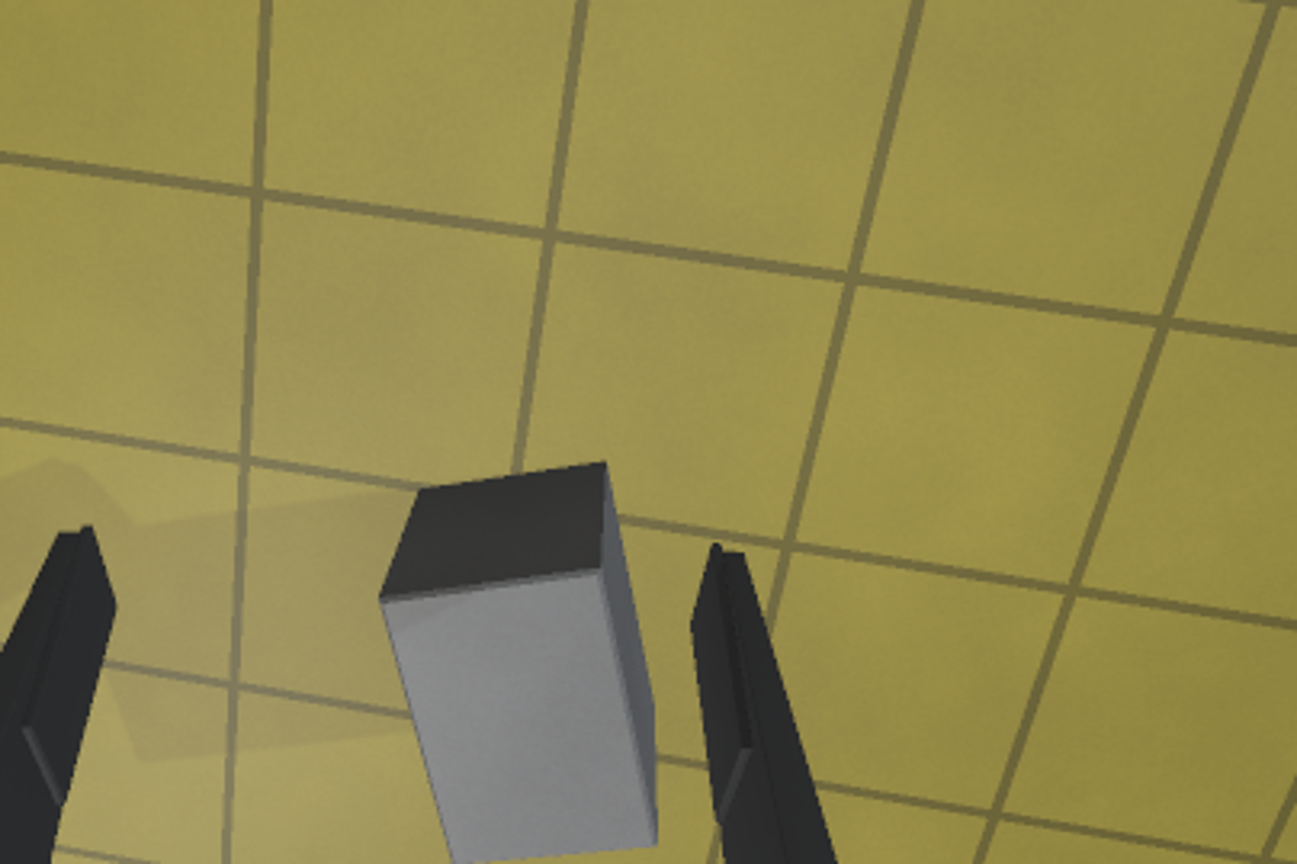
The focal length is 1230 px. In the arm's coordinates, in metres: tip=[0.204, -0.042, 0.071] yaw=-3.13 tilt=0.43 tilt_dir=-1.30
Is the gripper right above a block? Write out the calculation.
Block: pixel (524, 666)
Spot straight below the gripper: (468, 390)
Error right in the image ≈ 0.013 m
Error up in the image ≈ -0.024 m
Image right, in the arm's axes = (cos(yaw), sin(yaw)) = (cos(-3.13), sin(-3.13)) = (-1.000, -0.012)
Image up, in the arm's axes = (-sin(yaw), cos(yaw)) = (0.012, -1.000)
Move = error right * image right + error up * image up = 0.013 * (-1.000, -0.012) + (-0.024) * (0.012, -1.000) = (-0.013, 0.024) m
Goal = tip + move = (0.204, -0.042) + (-0.013, 0.024) = (0.191, -0.018) m
Distance to move = sqrt((-0.013)^2 + 0.024^2) = 0.027 m
Lined up (within 0.02 m)? 0.027 >= 0.02, so no
